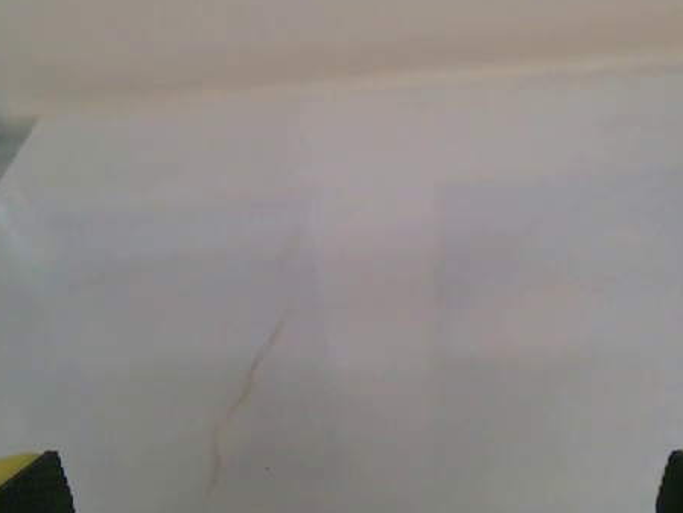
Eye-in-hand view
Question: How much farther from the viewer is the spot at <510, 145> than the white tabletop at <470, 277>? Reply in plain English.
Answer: The extra depth of the spot at <510, 145> over the white tabletop at <470, 277> is 79 millimeters.

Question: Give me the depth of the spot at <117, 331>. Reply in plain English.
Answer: Seen from the camera, the spot at <117, 331> lies at a depth of 312 millimeters.

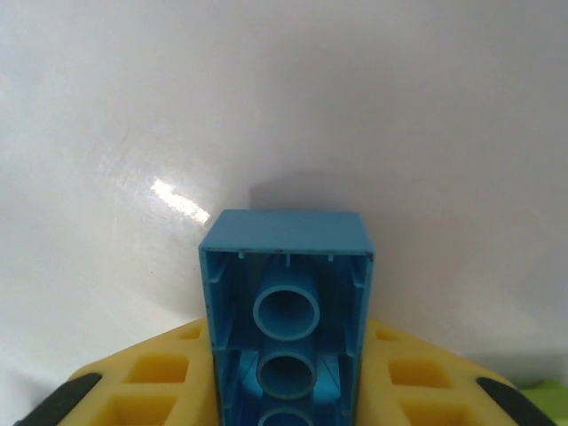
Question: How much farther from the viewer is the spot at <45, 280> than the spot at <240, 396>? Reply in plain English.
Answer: The extra depth of the spot at <45, 280> over the spot at <240, 396> is 21 millimeters.

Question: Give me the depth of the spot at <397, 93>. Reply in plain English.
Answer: Seen from the camera, the spot at <397, 93> lies at a depth of 75 millimeters.

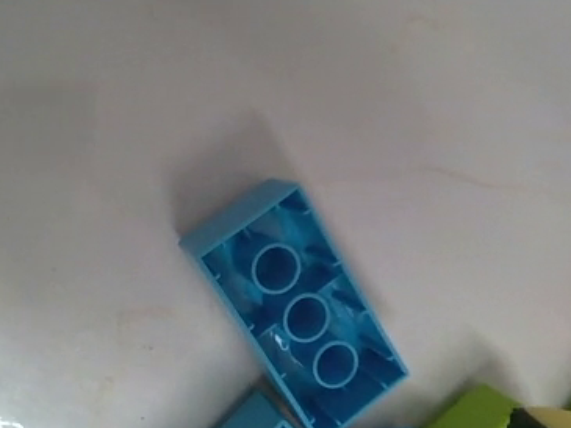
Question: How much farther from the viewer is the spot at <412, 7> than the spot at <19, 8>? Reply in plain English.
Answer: The extra depth of the spot at <412, 7> over the spot at <19, 8> is 42 millimeters.

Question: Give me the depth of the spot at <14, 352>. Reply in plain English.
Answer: Seen from the camera, the spot at <14, 352> lies at a depth of 151 millimeters.

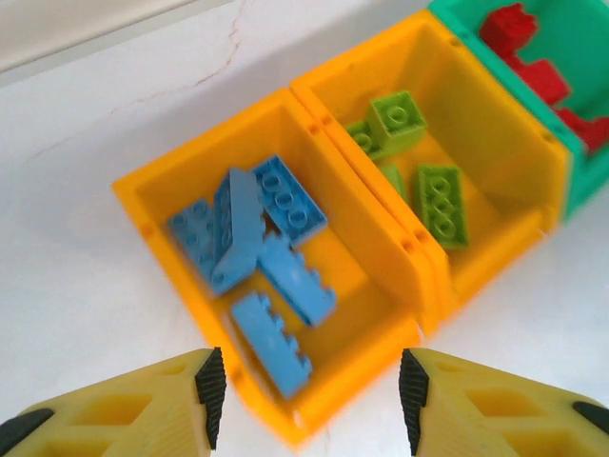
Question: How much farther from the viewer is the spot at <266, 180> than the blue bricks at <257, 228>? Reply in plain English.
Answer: The extra depth of the spot at <266, 180> over the blue bricks at <257, 228> is 39 millimeters.

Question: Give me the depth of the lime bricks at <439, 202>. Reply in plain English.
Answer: Seen from the camera, the lime bricks at <439, 202> lies at a depth of 278 millimeters.

